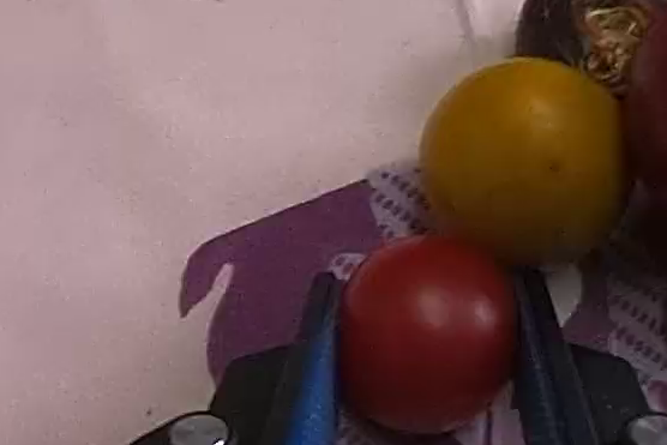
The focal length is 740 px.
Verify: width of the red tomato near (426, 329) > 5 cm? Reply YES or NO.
NO

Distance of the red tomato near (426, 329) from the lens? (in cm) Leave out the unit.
10

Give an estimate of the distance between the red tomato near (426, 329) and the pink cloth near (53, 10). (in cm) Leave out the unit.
13

